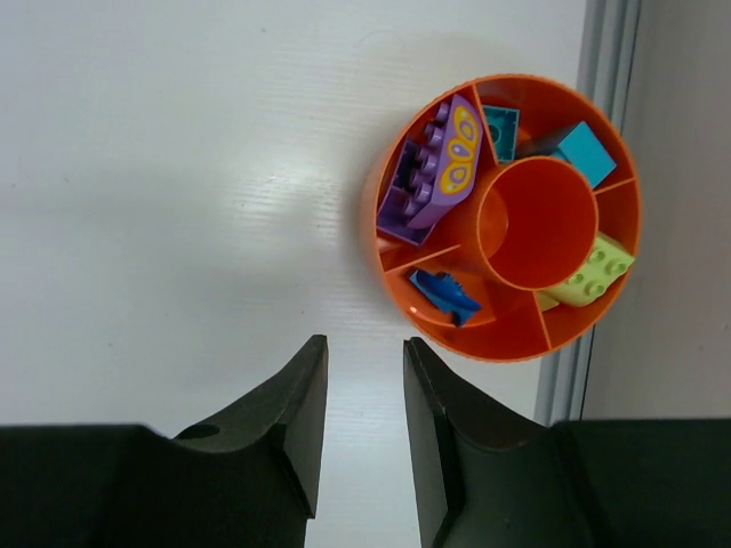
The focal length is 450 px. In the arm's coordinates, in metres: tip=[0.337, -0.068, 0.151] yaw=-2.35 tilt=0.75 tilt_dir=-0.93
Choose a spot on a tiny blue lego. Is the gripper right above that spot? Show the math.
Tiny blue lego: at (500, 119)
Going straight down, the gripper lands at: (333, 283)
Offset right in the image ≈ 0.102 m
Offset up in the image ≈ 0.105 m
Image right, in the arm's axes = (cos(yaw), sin(yaw)) = (cos(-2.35), sin(-2.35)) = (-0.703, -0.711)
Image up, in the arm's axes = (-sin(yaw), cos(yaw)) = (0.711, -0.703)
Move = offset right × image right + offset up × image up = 0.102 × (-0.703, -0.711) + 0.105 × (0.711, -0.703) = (0.003, -0.146) m
Goal = tip + move = (0.337, -0.068) + (0.003, -0.146) = (0.340, -0.214) m
Length of the move = √(0.003² + (-0.146)²) = 0.146 m
Lined up (within 0.02 m)? 0.146 ≥ 0.02, so no
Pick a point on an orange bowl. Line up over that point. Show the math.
Orange bowl: at (521, 234)
Going straight down, the gripper lands at: (333, 283)
Offset right in the image ≈ 0.115 m
Offset up in the image ≈ 0.033 m
Image right, in the arm's axes = (cos(yaw), sin(yaw)) = (cos(-2.35), sin(-2.35)) = (-0.703, -0.711)
Image up, in the arm's axes = (-sin(yaw), cos(yaw)) = (0.711, -0.703)
Move = offset right × image right + offset up × image up = 0.115 × (-0.703, -0.711) + 0.033 × (0.711, -0.703) = (-0.057, -0.105) m
Goal = tip + move = (0.337, -0.068) + (-0.057, -0.105) = (0.280, -0.173) m
Length of the move = √((-0.057)² + (-0.105)²) = 0.119 m
Lined up to begin with (within 0.02 m)? 0.119 ≥ 0.02, so no
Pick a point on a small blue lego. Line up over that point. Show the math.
Small blue lego: at (446, 293)
Going straight down, the gripper lands at: (333, 283)
Offset right in the image ≈ 0.067 m
Offset up in the image ≈ -0.003 m
Image right, in the arm's axes = (cos(yaw), sin(yaw)) = (cos(-2.35), sin(-2.35)) = (-0.703, -0.711)
Image up, in the arm's axes = (-sin(yaw), cos(yaw)) = (0.711, -0.703)
Move = offset right × image right + offset up × image up = 0.067 × (-0.703, -0.711) + (-0.003) × (0.711, -0.703) = (-0.049, -0.046) m
Goal = tip + move = (0.337, -0.068) + (-0.049, -0.046) = (0.288, -0.114) m
Length of the move = √((-0.049)² + (-0.046)²) = 0.067 m
Lined up to begin with (within 0.02 m)? 0.067 ≥ 0.02, so no
